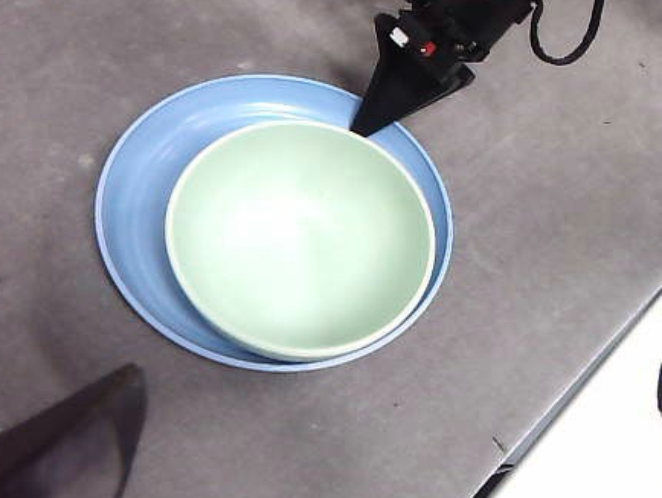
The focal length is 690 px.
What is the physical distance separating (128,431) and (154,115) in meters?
0.328

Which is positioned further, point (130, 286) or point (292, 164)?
point (292, 164)

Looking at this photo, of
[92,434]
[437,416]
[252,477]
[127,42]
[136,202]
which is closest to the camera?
[92,434]

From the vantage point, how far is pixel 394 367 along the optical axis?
39.1 centimetres

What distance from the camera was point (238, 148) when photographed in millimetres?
404

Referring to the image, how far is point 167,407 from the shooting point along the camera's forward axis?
36.6cm

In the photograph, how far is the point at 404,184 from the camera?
41.3 cm

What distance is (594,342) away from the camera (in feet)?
1.354

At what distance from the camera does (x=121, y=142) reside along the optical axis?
401mm

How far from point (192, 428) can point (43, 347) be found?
86mm

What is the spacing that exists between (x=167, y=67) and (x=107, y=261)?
0.162m

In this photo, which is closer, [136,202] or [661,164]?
[136,202]

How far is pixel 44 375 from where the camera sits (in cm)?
36.6

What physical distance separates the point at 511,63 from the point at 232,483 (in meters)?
0.360

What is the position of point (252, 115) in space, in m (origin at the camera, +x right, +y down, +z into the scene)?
(-0.050, -0.086, 0.447)

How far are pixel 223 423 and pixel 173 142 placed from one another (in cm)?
17.1

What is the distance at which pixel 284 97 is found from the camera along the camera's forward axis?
0.451 meters

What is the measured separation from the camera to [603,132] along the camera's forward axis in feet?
1.642

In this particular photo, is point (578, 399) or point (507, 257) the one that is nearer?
point (578, 399)

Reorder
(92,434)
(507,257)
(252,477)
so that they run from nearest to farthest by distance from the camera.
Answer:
(92,434)
(252,477)
(507,257)

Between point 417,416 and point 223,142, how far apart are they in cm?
18.6

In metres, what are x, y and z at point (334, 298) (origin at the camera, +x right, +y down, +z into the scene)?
(0.002, 0.028, 0.398)

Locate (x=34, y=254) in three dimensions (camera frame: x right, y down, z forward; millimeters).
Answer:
(-159, 2, 396)
